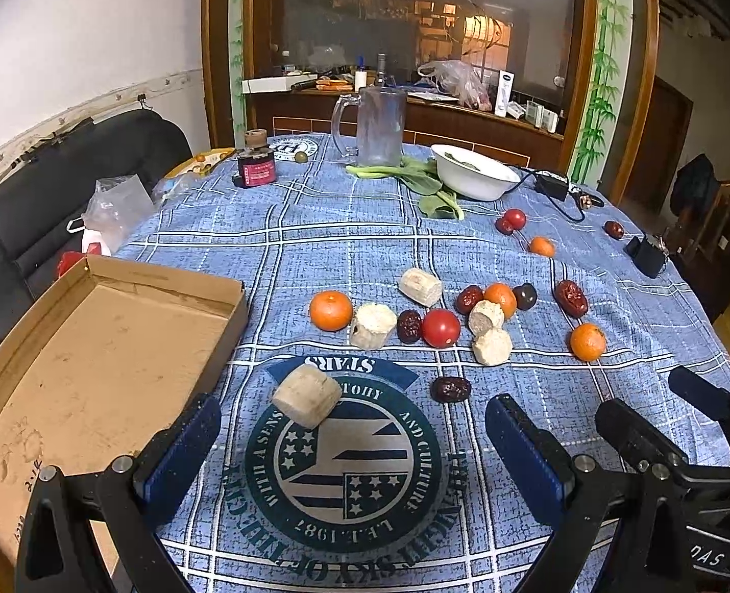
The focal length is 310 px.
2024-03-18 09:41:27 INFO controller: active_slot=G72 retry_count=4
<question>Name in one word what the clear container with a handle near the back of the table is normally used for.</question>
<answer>Drinking</answer>
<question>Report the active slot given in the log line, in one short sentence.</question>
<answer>The active slot is G72.</answer>
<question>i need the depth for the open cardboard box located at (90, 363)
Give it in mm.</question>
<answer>About 177 millimetres from the camera.</answer>
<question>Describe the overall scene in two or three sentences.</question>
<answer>A table covered with a blue plaid cloth holds scattered small oranges, tomatoes, wrinkled dark red fruits and pale cut chunks. An empty cardboard box sits on the left, and a glass mug, leafy greens and a white bowl are towards the back. Black gripper jaws reach in from the bottom of the view.</answer>
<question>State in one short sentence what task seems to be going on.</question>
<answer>The grippers seem to be set up to pick up the food items scattered on the table.</answer>
